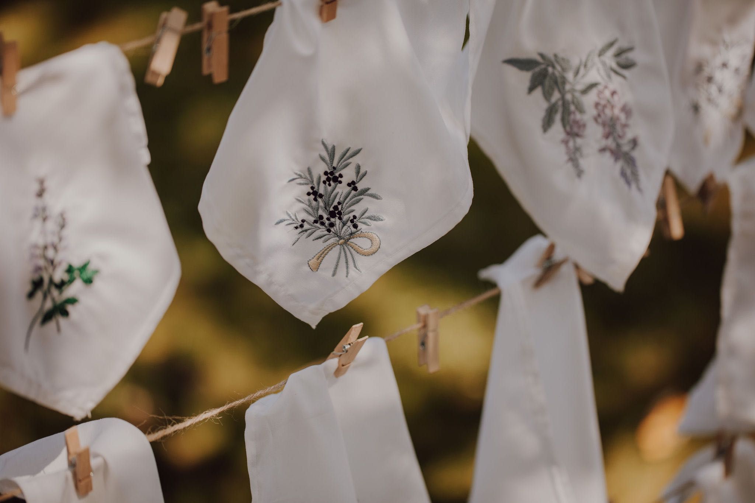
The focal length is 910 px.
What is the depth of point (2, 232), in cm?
48.5
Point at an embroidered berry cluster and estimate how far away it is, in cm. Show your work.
Position in the image: (333, 202)
Edge pixels: (334, 145), (334, 273)
Apparent size = 273 − 145 = 128 px
Physical size ≈ 7.7 cm
Depth = focal length × physical size ÷ apparent size = 910 × 7.7 ÷ 128 = 54.7 cm
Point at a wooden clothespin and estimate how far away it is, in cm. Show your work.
Position in the image: (165, 45)
Edge pixels: (153, 85), (177, 7)
Apparent size = √((177 − 153)² + (85 − 7)²) = 82 px
Physical size ≈ 4.3 cm
Depth = focal length × physical size ÷ apparent size = 910 × 4.3 ÷ 82 = 47.7 cm
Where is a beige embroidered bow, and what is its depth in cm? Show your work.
Position in the image: (349, 244)
Edge pixels: (306, 262), (379, 237)
Apparent size = √((379 − 306)² + (262 − 237)²) = 77 px
Physical size ≈ 4.6 cm
Depth = focal length × physical size ÷ apparent size = 910 × 4.6 ÷ 77 = 54.4 cm
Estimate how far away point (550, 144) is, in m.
0.62
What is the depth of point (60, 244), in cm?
49.6
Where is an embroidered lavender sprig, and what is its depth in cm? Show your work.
Position in the image: (51, 267)
Edge pixels: (42, 178), (59, 332)
Apparent size = √((59 − 42)² + (332 − 178)²) = 155 px
Physical size ≈ 8.5 cm
Depth = focal length × physical size ÷ apparent size = 910 × 8.5 ÷ 155 = 49.9 cm
